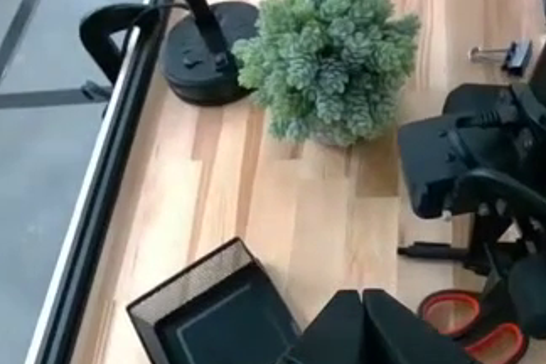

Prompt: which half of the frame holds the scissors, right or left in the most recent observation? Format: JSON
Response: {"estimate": "right"}

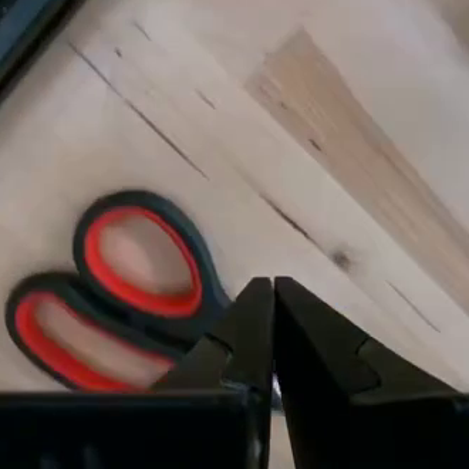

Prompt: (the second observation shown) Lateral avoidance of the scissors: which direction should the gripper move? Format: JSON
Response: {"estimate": "right"}

